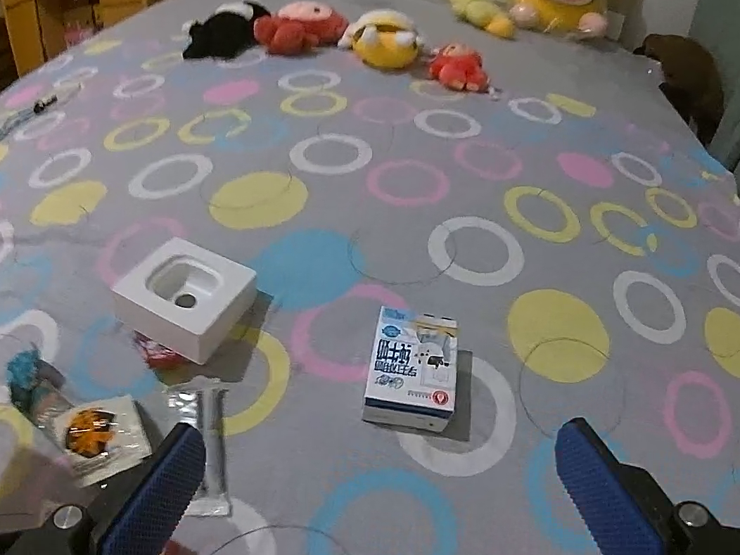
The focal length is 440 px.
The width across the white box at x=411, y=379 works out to 0.062 m.
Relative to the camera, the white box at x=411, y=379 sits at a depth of 0.302 m.
